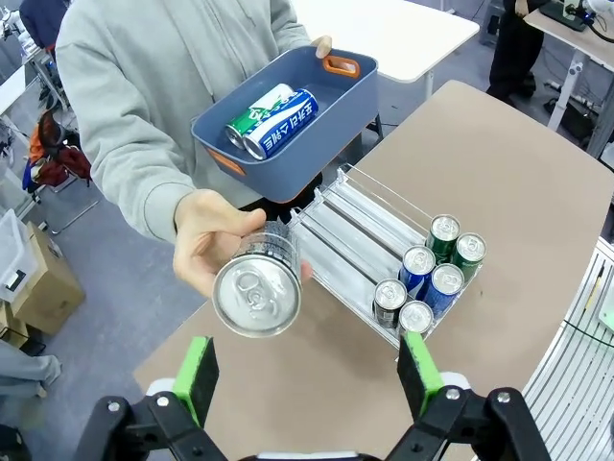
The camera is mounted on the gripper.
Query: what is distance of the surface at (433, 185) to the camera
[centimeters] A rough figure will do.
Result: 75 centimeters
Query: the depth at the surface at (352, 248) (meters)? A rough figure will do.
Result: 0.70 meters
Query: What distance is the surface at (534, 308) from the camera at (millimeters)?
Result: 574 millimeters
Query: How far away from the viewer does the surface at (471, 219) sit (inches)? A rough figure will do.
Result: 27 inches
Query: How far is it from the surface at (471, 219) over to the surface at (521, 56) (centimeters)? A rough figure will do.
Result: 163 centimeters
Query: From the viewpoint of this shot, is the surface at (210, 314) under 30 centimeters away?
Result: no
